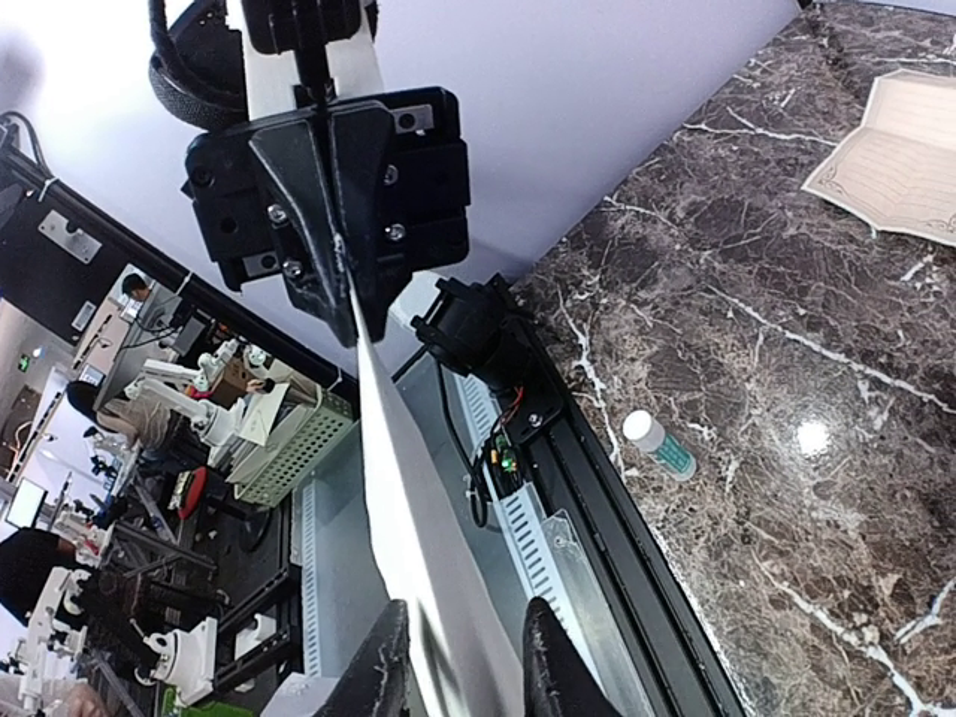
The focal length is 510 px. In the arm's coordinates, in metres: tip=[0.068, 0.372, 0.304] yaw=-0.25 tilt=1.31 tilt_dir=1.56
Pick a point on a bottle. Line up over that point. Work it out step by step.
Bottle: at (643, 429)
Going straight down, the gripper lands at: (769, 674)
Gap right in the image ~ -0.024 m
Gap up in the image ~ 0.172 m
Image right, in the arm's axes = (cos(yaw), sin(yaw)) = (cos(-0.25), sin(-0.25)) = (0.969, -0.247)
Image up, in the arm's axes = (-sin(yaw), cos(yaw)) = (0.247, 0.969)
Move = gap right * image right + gap up * image up = -0.024 * (0.969, -0.247) + 0.172 * (0.247, 0.969) = (0.019, 0.173) m
New position = tip + move = (0.068, 0.372) + (0.019, 0.173) = (0.087, 0.545) m
Distance to move = sqrt(0.019**2 + 0.173**2) = 0.174 m
Already lined up (within 0.02 m)? 0.174 >= 0.02, so no
